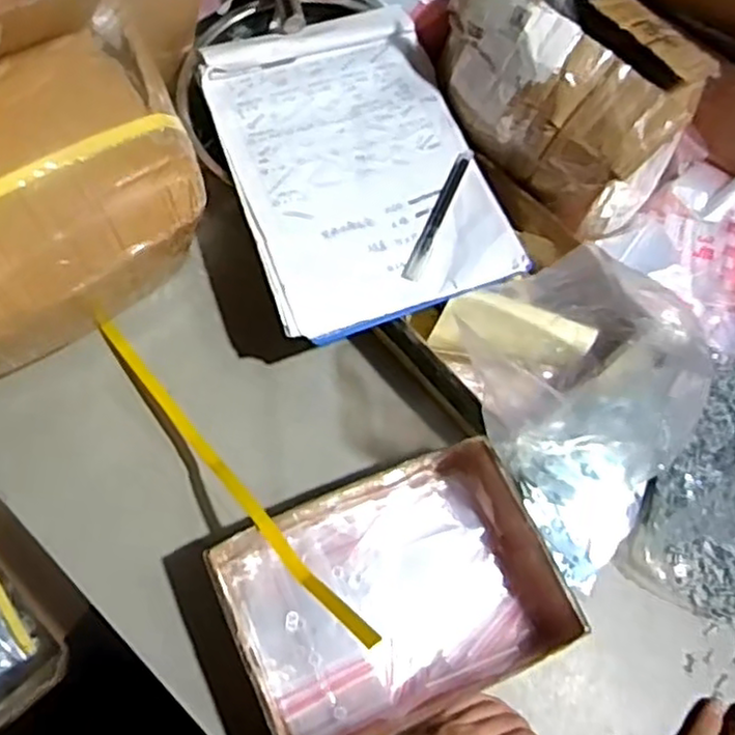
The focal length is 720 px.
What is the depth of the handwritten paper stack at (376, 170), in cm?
66.0
